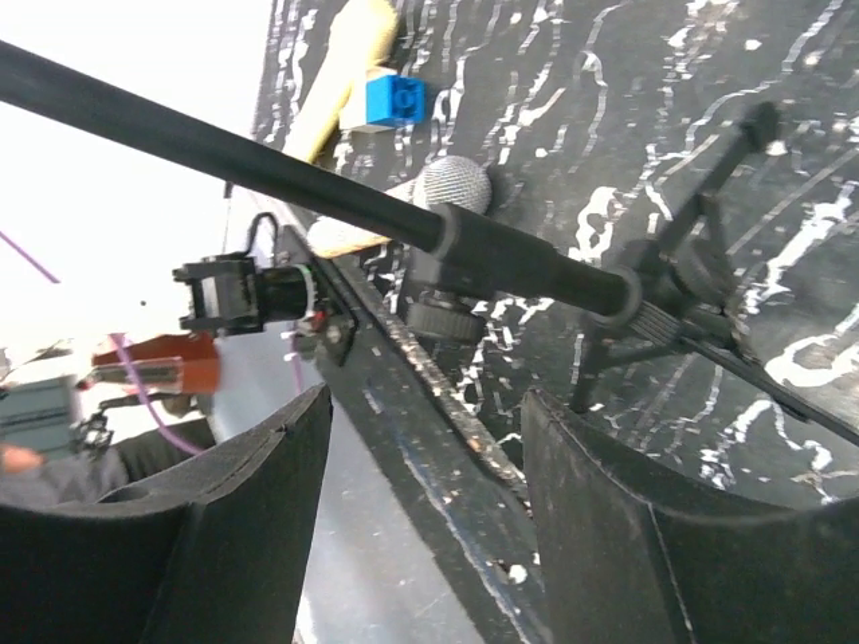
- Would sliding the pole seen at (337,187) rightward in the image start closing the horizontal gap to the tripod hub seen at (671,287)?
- yes
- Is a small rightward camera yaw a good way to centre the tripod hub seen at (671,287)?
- yes
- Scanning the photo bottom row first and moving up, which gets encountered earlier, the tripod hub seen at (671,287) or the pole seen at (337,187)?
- the tripod hub
